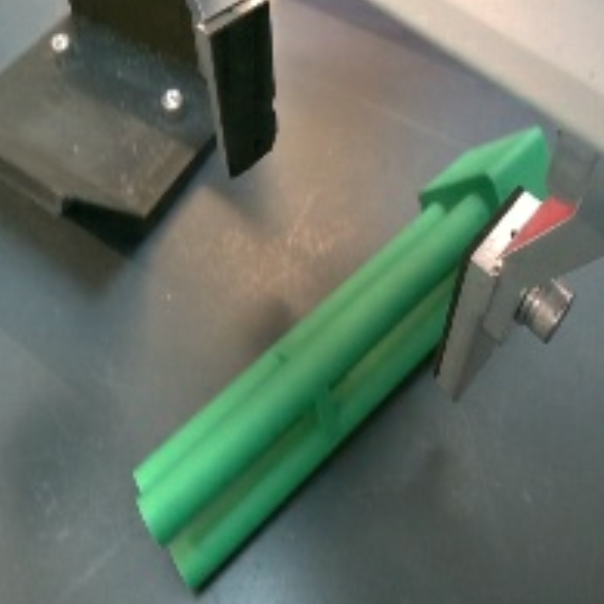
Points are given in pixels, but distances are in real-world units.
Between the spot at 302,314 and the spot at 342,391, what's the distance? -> 3.9 cm
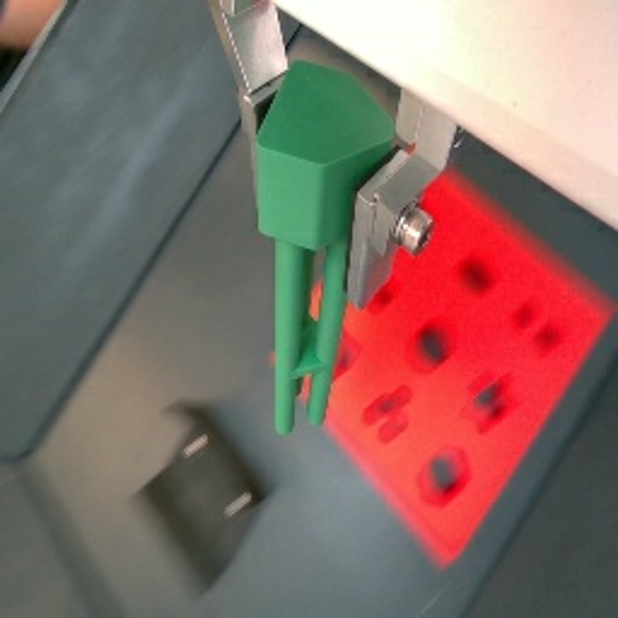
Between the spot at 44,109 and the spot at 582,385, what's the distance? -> 64.9 cm
